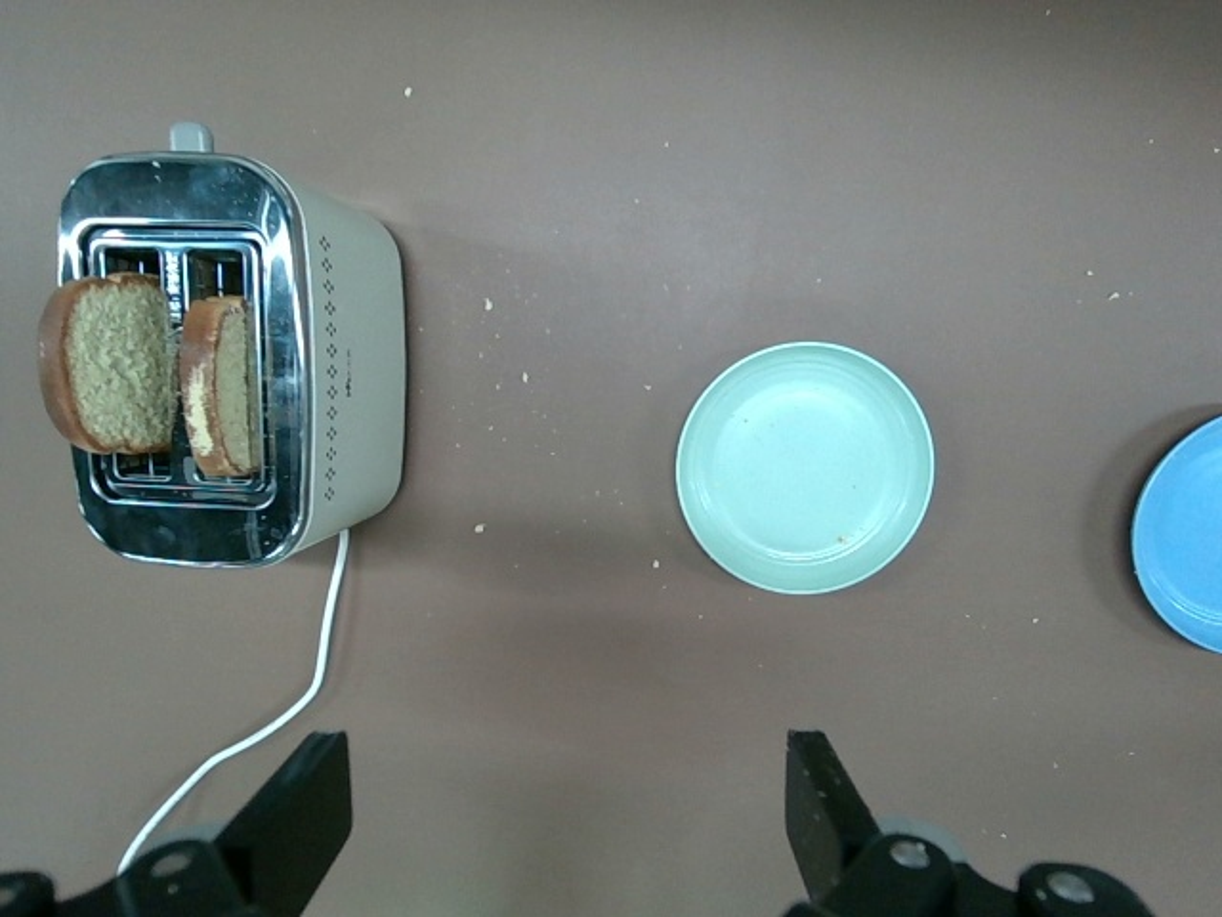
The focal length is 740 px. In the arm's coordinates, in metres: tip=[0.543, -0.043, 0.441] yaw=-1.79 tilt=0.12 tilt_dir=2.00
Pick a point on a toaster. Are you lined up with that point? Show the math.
Toaster: at (218, 224)
Spot straight below the gripper: (657, 455)
Gap right in the picture ≈ -0.242 m
Gap up in the picture ≈ 0.161 m
Picture right, in the arm's axes = (cos(yaw), sin(yaw)) = (cos(-1.79), sin(-1.79)) = (-0.217, -0.976)
Picture up, in the arm's axes = (-sin(yaw), cos(yaw)) = (0.976, -0.217)
Move = gap right · picture right + gap up · picture up = -0.242 · (-0.217, -0.976) + 0.161 · (0.976, -0.217) = (0.210, 0.201) m
Target = tip + move = (0.543, -0.043) + (0.210, 0.201) = (0.753, 0.158) m
Distance to move = √(0.210² + 0.201²) = 0.291 m
Lined up (within 0.02 m)? 0.291 ≥ 0.02, so no
